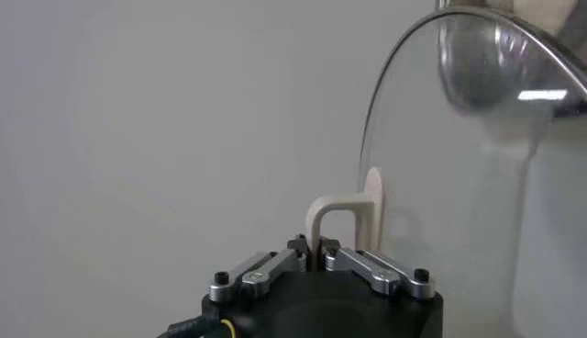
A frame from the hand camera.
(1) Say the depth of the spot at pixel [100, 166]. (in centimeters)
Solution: 66.1 cm
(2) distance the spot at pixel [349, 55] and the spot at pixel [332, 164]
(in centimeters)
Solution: 21.0 cm
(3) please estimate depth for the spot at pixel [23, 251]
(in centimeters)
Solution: 72.1 cm
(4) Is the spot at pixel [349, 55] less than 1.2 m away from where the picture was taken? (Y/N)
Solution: Y
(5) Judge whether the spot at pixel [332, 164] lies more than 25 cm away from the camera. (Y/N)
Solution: Y
